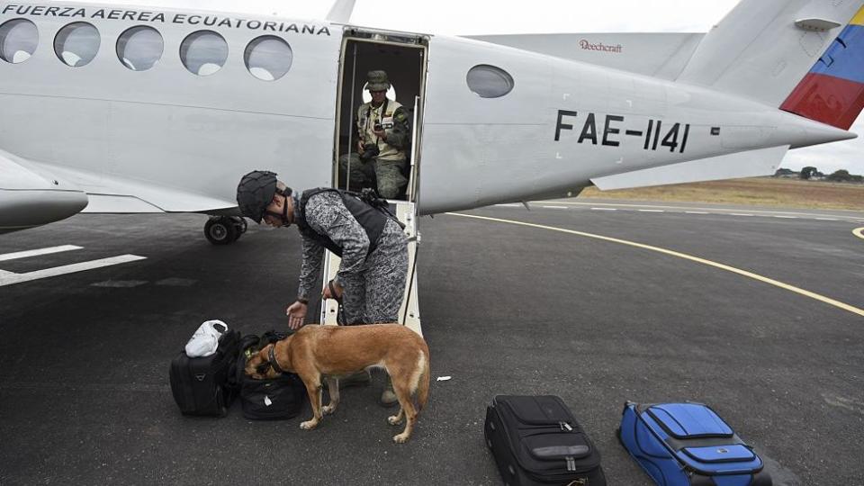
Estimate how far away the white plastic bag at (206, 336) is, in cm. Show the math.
Edge pixels: (217, 319), (195, 358)
True size ≈ 34.9 cm
Size in pixels = √((217 - 195)² + (358 - 319)²) = 45 px
Focal length ≈ 420 px
Depth = focal length × true size / size in pixels = 420 × 34.9 / 45 = 325.7 cm
